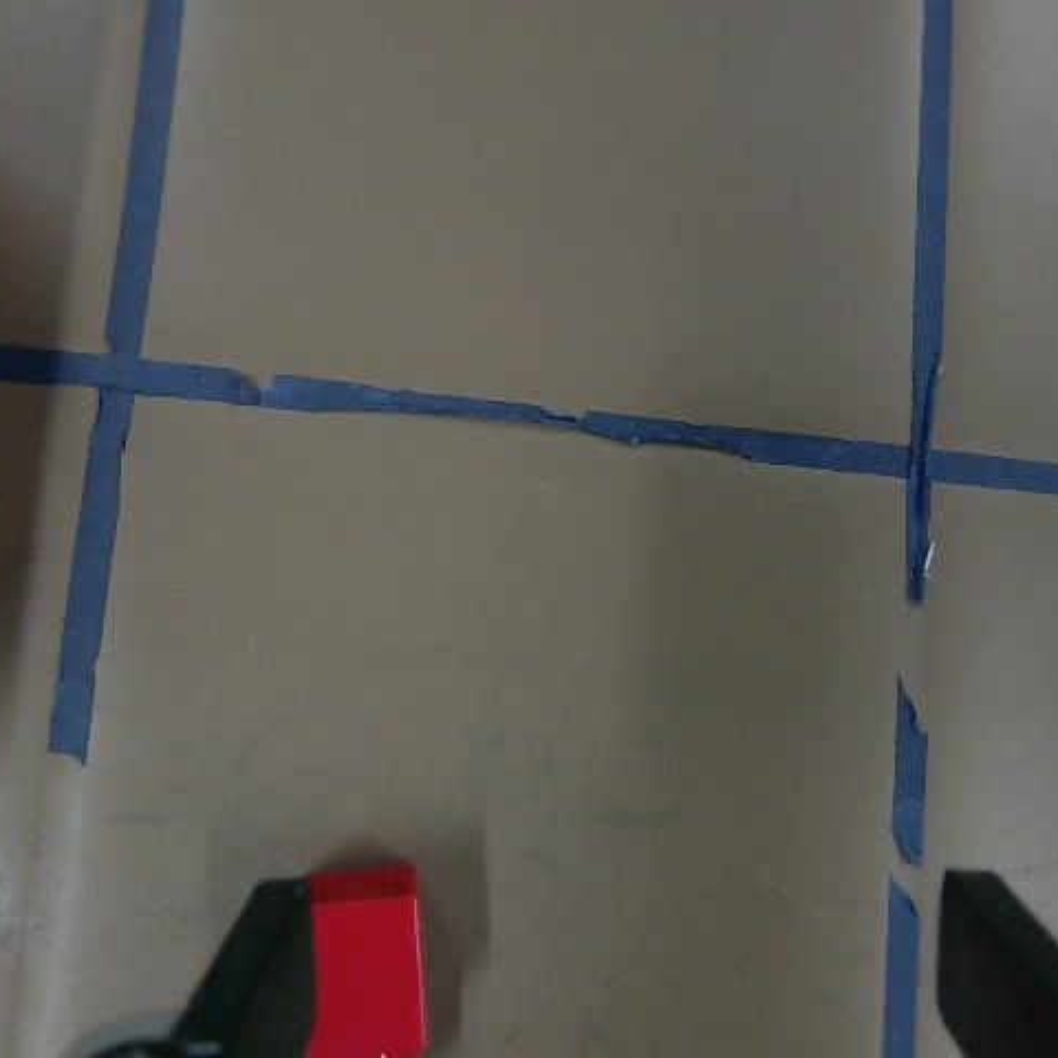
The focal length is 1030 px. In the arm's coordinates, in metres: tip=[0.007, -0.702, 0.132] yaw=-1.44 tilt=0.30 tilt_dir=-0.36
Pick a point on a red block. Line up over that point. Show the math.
Red block: pixel (371, 1003)
Spot straight below the gripper: (524, 809)
Error right in the picture ~ -0.042 m
Error up in the picture ~ -0.040 m
Picture right, in the arm's axes = (cos(yaw), sin(yaw)) = (cos(-1.44), sin(-1.44)) = (0.130, -0.991)
Picture up, in the arm's axes = (-sin(yaw), cos(yaw)) = (0.991, 0.130)
Move = error right * picture right + error up * picture up = -0.042 * (0.130, -0.991) + (-0.040) * (0.991, 0.130) = (-0.045, 0.036) m
Target = tip + move = (0.007, -0.702) + (-0.045, 0.036) = (-0.038, -0.666) m
Length of the move = sqrt((-0.045)**2 + 0.036**2) = 0.058 m
Lined up already (within 0.02 m)? 0.058 >= 0.02, so no
